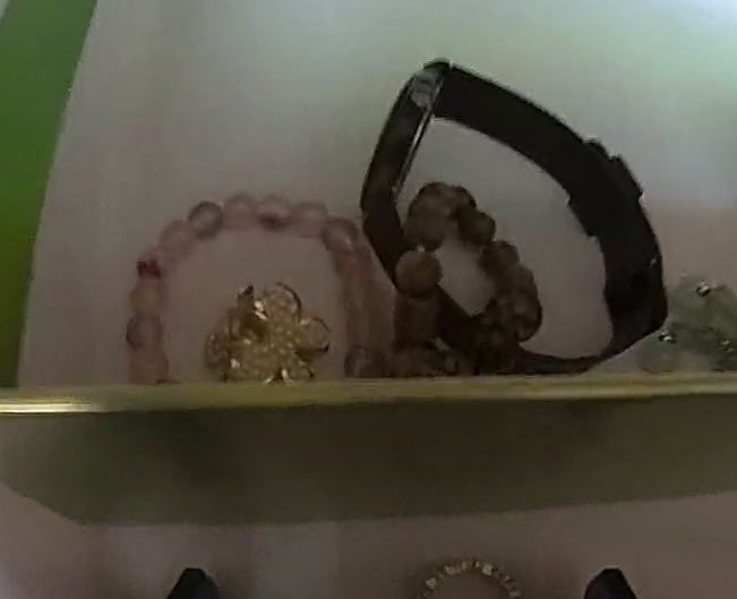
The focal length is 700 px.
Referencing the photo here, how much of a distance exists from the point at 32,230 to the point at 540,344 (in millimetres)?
103

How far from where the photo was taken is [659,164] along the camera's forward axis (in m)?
0.178

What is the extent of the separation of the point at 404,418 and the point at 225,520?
0.064 meters

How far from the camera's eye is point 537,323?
130 mm

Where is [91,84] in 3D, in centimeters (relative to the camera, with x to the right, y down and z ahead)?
(-5.7, -4.6, 13.2)

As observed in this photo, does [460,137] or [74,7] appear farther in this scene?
[460,137]

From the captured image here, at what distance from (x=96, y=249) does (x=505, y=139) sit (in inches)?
3.75

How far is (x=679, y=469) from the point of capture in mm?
105

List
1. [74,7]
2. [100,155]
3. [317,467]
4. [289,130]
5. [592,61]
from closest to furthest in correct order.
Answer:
[317,467] → [74,7] → [100,155] → [289,130] → [592,61]

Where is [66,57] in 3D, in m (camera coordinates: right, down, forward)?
(-0.056, -0.047, 0.116)

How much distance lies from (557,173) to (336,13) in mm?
82

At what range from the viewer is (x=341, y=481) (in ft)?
0.308

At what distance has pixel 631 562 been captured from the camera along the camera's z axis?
0.129 m

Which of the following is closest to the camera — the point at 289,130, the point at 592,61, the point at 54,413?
the point at 54,413

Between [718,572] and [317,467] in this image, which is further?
[718,572]

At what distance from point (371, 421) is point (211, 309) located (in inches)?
3.24

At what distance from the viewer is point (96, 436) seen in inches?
2.71

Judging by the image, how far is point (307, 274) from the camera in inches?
5.89

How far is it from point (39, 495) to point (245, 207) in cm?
8.0

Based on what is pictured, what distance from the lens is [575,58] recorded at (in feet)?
0.633

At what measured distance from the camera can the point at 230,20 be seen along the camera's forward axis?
0.185m

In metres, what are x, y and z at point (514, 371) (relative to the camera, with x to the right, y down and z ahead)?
(0.027, 0.013, 0.128)

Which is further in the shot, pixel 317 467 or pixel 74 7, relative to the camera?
pixel 74 7
